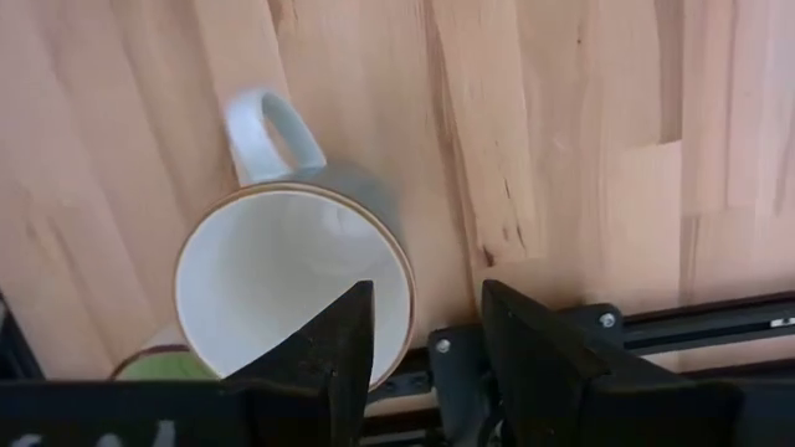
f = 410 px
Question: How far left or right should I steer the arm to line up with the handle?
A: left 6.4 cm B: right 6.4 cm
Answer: A

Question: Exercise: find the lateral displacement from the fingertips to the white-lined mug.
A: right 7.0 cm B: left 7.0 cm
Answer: B

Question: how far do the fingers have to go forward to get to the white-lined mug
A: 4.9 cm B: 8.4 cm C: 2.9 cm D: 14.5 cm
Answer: D

